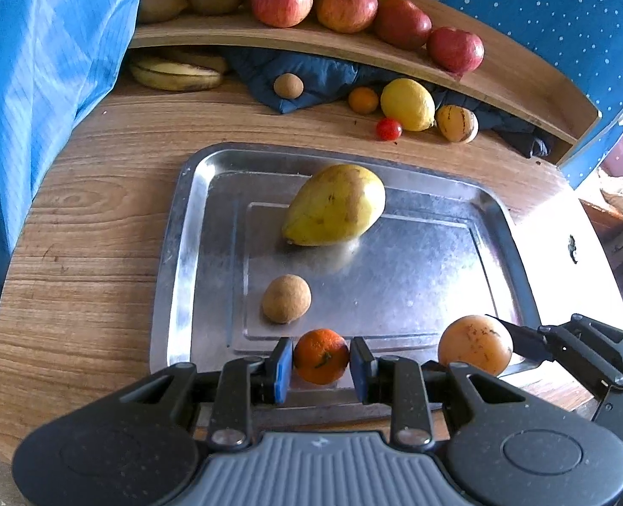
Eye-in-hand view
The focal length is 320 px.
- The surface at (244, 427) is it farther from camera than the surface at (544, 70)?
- no
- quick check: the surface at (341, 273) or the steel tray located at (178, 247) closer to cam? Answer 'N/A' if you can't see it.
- The steel tray located at (178, 247) is nearer the lens.
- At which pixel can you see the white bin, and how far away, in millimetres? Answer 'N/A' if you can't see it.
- N/A
